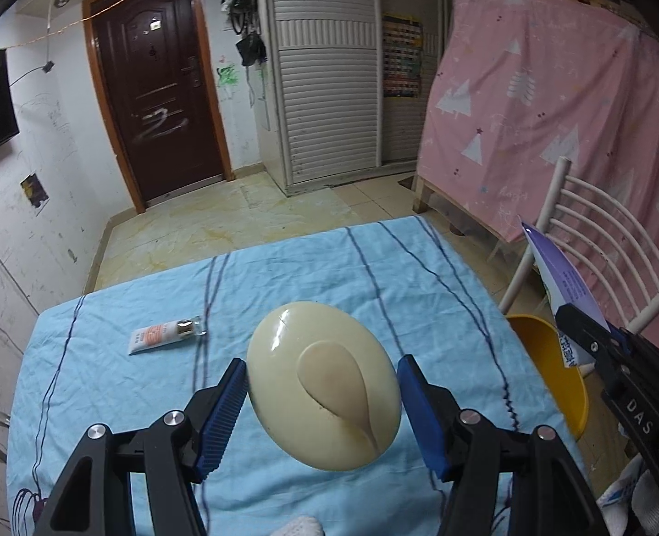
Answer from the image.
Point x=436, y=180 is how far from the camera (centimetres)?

147.0 centimetres from the camera.

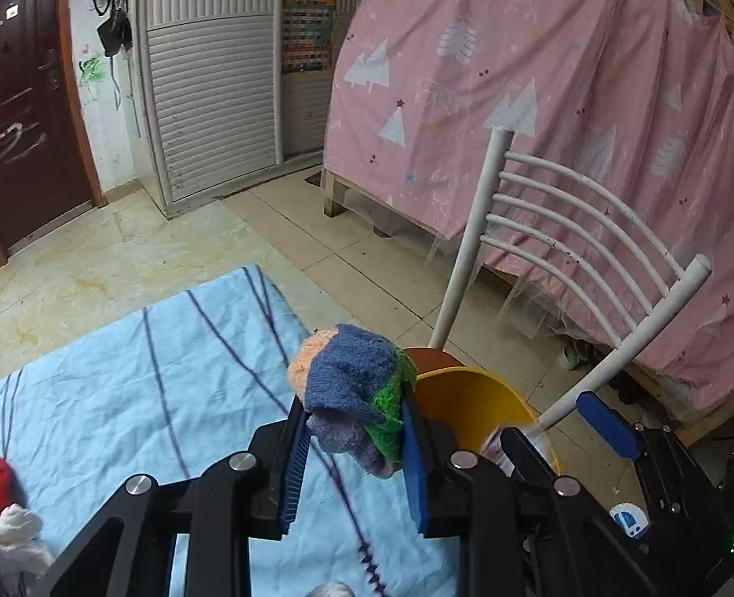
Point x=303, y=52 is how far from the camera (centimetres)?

162.6 centimetres from the camera.

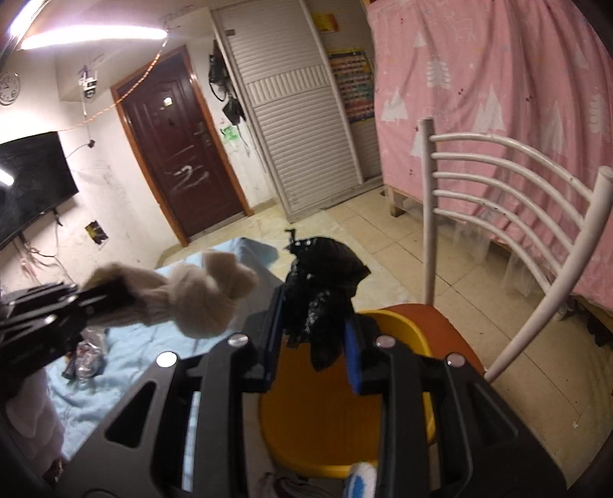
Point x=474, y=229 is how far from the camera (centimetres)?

93.6 centimetres from the camera.

